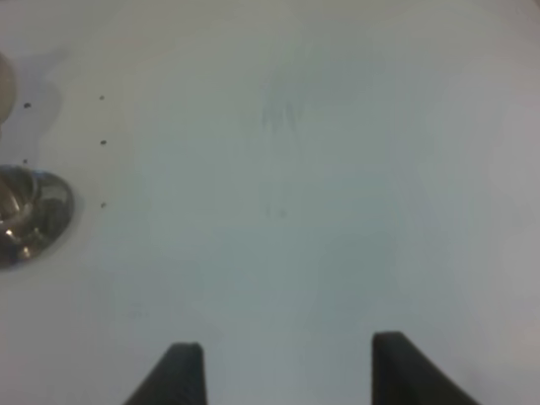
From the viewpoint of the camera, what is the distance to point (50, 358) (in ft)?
0.946

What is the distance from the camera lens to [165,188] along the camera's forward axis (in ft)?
1.159

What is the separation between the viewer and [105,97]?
414 millimetres

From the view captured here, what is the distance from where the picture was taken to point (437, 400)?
0.088 metres

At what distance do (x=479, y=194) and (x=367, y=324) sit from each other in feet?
0.336

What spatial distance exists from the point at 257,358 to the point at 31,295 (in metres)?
0.127

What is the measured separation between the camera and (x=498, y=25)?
1.387 feet

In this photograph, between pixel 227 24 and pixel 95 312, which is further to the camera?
pixel 227 24

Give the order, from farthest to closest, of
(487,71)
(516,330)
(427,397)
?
(487,71) → (516,330) → (427,397)

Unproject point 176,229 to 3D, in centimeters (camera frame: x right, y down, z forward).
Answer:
(-5.3, 1.5, 33.2)

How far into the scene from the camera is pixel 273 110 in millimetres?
388

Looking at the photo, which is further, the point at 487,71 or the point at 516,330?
the point at 487,71

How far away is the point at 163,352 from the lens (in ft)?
0.931

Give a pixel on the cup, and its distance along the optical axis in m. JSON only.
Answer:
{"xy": [9, 211], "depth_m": 0.328}

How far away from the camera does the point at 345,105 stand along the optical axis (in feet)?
1.262

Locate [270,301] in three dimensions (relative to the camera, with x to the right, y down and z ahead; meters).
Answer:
(0.000, 0.050, 0.297)

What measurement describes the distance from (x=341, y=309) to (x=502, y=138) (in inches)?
5.86

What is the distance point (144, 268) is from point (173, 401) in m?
0.231
